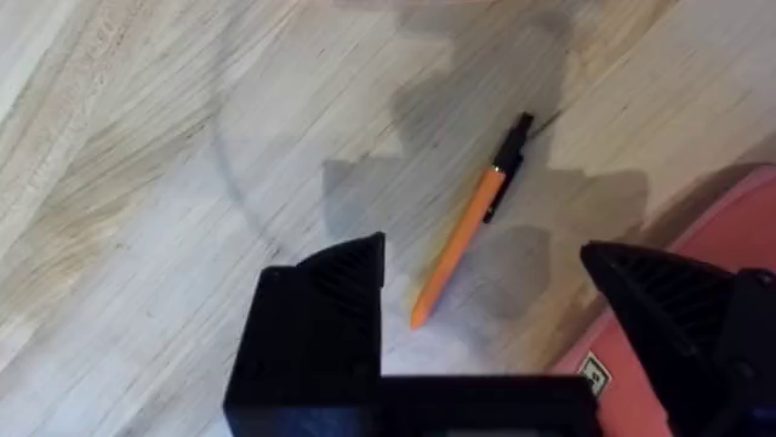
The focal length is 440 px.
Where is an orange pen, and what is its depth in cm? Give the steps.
Location: (500, 174)
Endpoints: (415, 328), (531, 115)
Apparent size = sqrt((531 - 415)^2 + (328 - 115)^2) = 243 px
Actual size ≈ 14.5 cm
Depth = focal length * actual size / apparent size = 440 * 14.5 / 243 = 26.3 cm
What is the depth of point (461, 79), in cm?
24.0
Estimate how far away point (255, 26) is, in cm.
24.0
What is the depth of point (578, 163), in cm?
24.8
